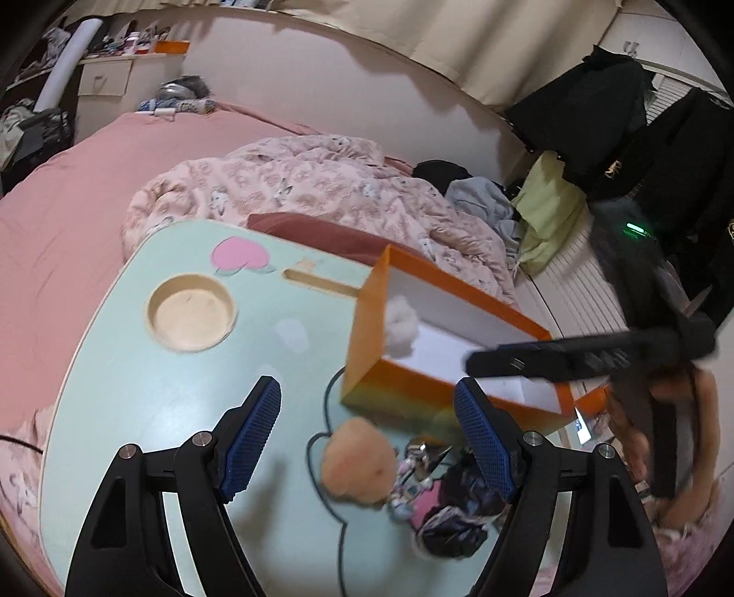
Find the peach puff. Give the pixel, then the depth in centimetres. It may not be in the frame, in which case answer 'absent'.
357,464, 14.7 centimeters
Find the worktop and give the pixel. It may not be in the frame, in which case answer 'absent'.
138,390
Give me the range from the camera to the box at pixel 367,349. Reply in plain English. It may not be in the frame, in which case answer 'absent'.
The box at pixel 367,349 appears at a camera distance of 19.5 centimeters.
